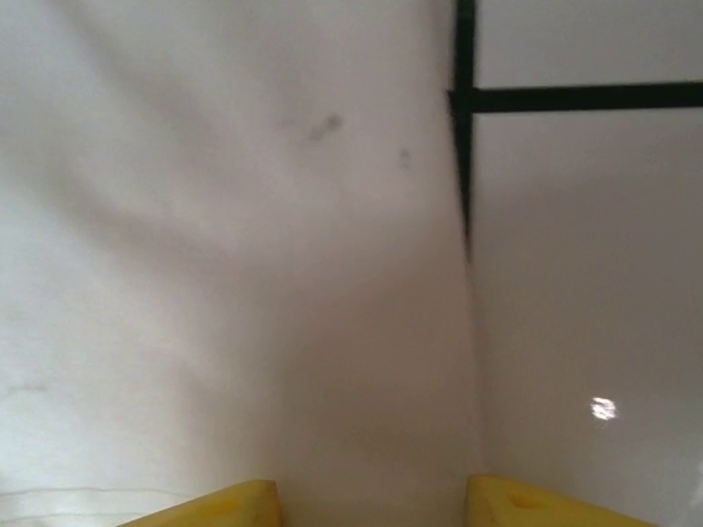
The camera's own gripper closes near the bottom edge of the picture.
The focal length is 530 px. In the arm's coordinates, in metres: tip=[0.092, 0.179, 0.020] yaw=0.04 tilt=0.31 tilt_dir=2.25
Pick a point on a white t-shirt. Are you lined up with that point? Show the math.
White t-shirt: pixel (200, 253)
Spot straight below the gripper: (383, 470)
Offset right in the picture ≈ -0.034 m
Offset up in the picture ≈ 0.044 m
Picture right, in the arm's axes = (cos(yaw), sin(yaw)) = (cos(0.04), sin(0.04)) = (0.999, 0.040)
Picture up, in the arm's axes = (-sin(yaw), cos(yaw)) = (-0.040, 0.999)
Move = offset right · picture right + offset up · picture up = -0.034 · (0.999, 0.040) + 0.044 · (-0.040, 0.999) = (-0.036, 0.043) m
Target = tip + move = (0.092, 0.179) + (-0.036, 0.043) = (0.056, 0.222) m
Distance to move = √((-0.036)² + 0.043²) = 0.056 m
Lined up (within 0.02 m)? 0.056 ≥ 0.02, so no
